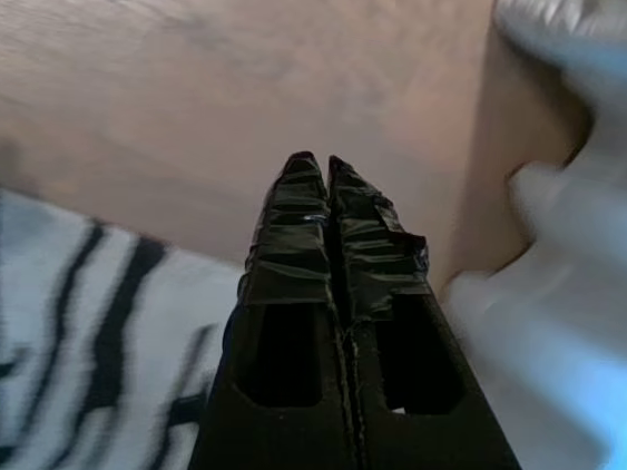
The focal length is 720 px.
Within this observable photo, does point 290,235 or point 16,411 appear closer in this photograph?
point 290,235

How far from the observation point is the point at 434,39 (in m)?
0.870

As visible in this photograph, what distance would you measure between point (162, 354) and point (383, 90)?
410 mm

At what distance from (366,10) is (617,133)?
37.7 cm

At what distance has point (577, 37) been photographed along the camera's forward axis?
792mm

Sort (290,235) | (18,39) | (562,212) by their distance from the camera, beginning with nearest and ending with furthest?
(290,235) → (18,39) → (562,212)

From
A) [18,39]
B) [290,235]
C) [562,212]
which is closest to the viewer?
[290,235]

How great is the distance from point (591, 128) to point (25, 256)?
0.755 metres

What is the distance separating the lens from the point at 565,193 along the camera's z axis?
0.926 meters

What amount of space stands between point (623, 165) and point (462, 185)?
198mm

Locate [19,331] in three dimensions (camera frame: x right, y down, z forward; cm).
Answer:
(-32.5, 10.6, 76.5)

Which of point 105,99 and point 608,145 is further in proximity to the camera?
point 608,145

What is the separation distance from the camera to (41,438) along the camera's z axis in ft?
2.688

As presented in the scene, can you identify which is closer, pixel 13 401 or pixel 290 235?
pixel 290 235

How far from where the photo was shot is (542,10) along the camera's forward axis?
824 millimetres

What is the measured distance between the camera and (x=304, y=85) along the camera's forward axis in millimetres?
819

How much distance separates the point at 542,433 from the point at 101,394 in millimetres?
532

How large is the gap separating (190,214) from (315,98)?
196 mm

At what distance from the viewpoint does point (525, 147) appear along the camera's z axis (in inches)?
38.84

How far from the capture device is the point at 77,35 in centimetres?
69.6

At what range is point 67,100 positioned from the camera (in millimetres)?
711

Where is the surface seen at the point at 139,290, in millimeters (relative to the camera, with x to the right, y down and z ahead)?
(-200, 63, 807)

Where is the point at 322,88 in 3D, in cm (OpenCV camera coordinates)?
(0.7, -16.9, 83.0)
